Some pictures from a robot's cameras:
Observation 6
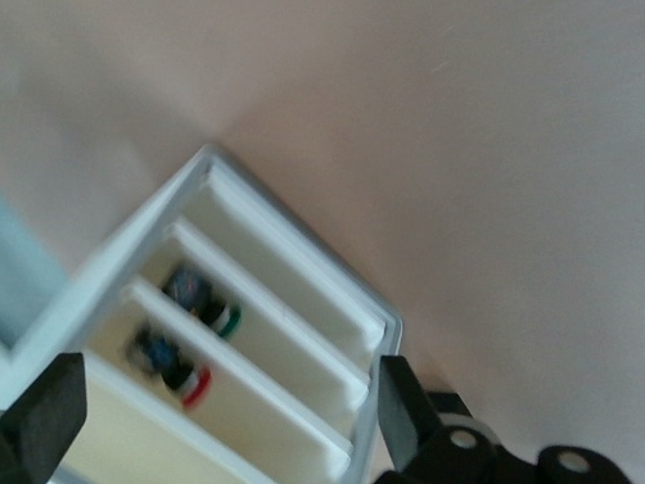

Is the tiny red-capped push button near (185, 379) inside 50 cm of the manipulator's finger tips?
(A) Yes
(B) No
A
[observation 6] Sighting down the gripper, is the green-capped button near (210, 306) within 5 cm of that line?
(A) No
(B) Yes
A
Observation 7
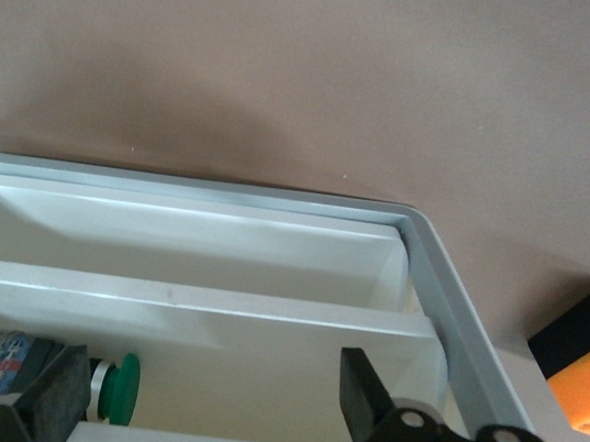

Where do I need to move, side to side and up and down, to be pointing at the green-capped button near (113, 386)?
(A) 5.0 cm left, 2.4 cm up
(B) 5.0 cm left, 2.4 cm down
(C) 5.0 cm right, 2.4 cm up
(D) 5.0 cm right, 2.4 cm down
B
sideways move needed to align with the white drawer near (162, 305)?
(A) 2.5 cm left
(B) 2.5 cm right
A
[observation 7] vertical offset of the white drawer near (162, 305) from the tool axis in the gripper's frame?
1.9 cm up
